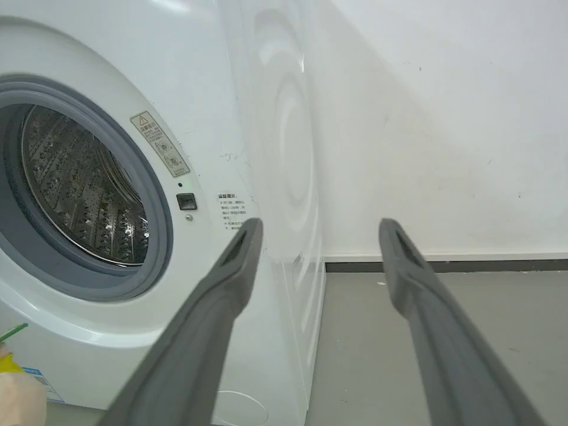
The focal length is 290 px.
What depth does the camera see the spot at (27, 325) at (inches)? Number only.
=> 21.5
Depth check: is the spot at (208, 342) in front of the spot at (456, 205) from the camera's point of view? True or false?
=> true
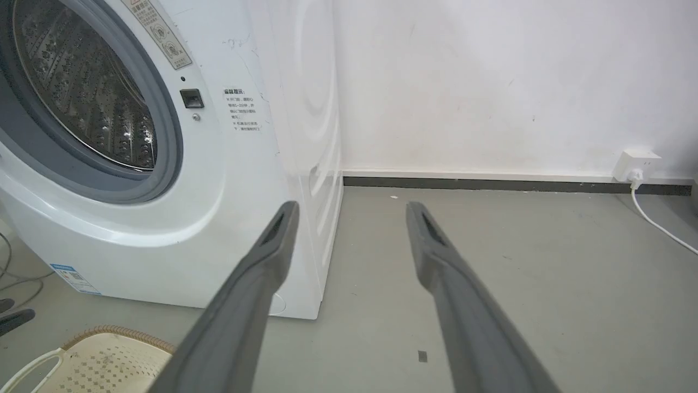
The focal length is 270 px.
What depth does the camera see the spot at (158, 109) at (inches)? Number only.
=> 12.6
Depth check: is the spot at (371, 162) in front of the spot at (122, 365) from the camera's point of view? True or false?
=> false
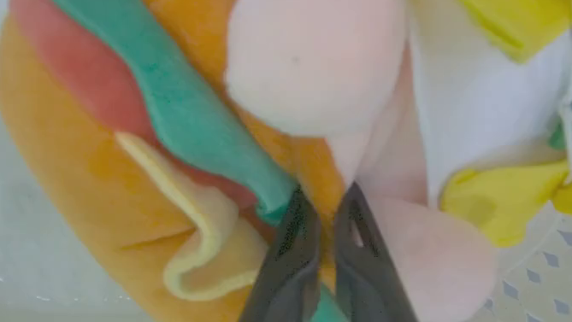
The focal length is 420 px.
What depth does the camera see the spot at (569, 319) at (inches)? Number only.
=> 5.2
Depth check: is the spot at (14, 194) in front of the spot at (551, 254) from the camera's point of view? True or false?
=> false
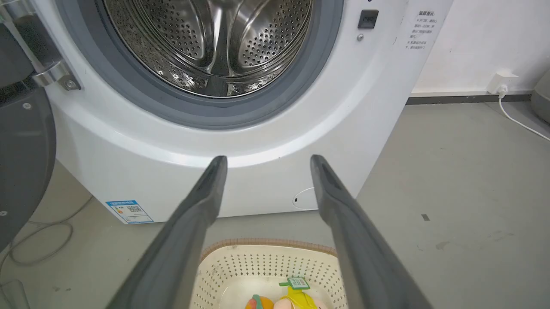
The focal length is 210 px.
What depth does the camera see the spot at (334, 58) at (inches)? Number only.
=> 11.8
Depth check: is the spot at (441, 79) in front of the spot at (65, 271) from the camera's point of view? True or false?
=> false
